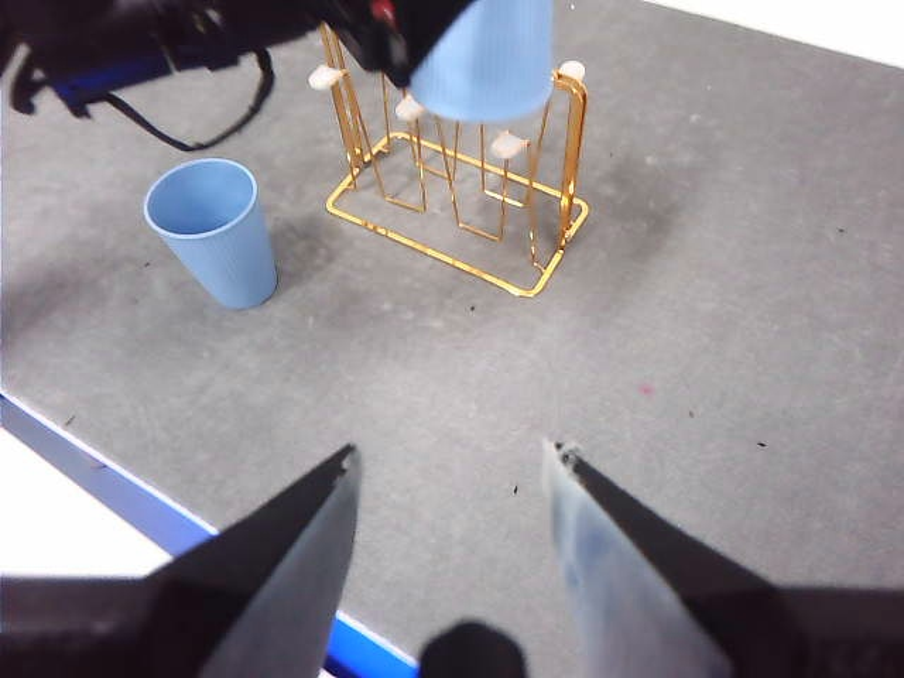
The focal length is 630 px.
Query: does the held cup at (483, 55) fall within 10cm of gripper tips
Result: No.
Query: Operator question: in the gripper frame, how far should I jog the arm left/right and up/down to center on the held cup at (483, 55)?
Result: Right by 0.9cm and up by 8.7cm.
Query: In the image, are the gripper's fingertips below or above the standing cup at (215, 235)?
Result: Below.
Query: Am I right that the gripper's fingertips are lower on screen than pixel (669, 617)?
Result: No.
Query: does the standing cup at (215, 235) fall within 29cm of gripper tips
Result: No.
